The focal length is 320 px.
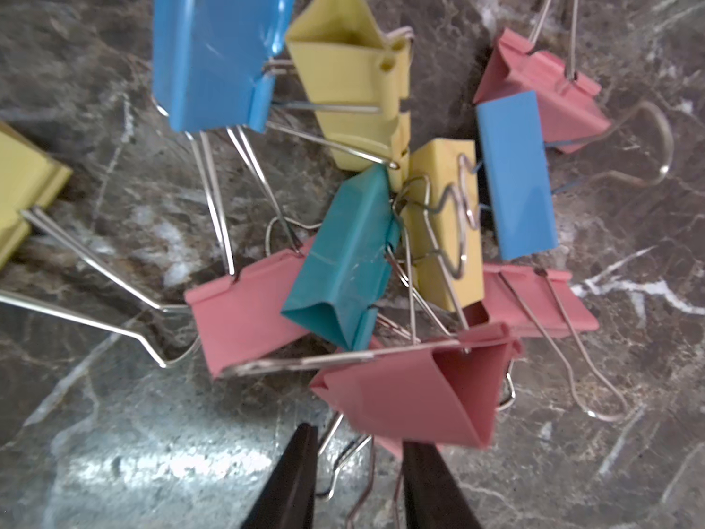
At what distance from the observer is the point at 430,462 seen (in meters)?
0.08

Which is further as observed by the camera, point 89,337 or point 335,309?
point 89,337

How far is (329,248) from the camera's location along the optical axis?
0.09m

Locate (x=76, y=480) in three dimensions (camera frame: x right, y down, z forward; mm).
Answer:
(-88, 64, 103)

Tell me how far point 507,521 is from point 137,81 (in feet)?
0.73

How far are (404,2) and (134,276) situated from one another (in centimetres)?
13.0

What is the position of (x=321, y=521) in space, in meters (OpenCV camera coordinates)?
(-0.012, 0.093, 0.125)

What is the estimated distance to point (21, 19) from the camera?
89 millimetres

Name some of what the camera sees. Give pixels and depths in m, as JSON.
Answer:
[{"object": "pink clip", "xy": [412, 394], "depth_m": 0.066}]

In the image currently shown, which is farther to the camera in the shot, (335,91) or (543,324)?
(543,324)

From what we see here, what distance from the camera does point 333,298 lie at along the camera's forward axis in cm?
7.7

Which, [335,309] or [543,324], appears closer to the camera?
[335,309]

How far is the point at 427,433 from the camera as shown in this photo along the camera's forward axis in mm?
69

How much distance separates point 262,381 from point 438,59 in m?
0.13

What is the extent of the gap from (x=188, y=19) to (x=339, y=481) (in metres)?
0.14

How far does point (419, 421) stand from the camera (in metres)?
0.07

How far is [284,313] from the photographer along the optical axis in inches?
3.37

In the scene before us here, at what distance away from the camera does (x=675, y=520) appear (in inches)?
7.12
